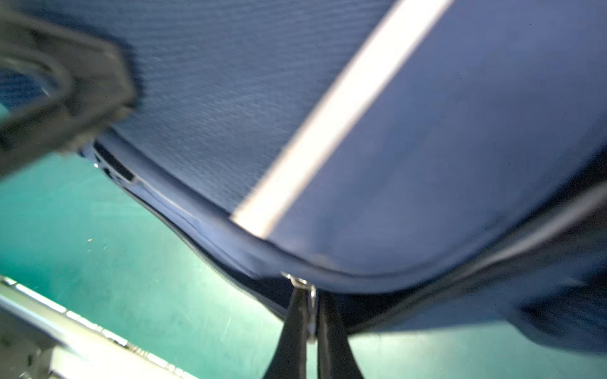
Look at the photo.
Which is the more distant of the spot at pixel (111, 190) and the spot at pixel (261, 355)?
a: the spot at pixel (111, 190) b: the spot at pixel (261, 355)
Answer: a
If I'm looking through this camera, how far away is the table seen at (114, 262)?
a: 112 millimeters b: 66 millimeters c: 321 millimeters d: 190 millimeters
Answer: d
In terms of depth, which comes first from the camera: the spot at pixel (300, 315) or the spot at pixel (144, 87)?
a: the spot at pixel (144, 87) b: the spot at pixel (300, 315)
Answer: a
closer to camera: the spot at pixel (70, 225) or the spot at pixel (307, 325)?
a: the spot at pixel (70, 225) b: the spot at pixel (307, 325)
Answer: b
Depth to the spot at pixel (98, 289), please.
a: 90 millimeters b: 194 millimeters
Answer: b
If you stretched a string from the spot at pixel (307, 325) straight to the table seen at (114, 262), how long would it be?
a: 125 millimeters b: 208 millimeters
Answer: b
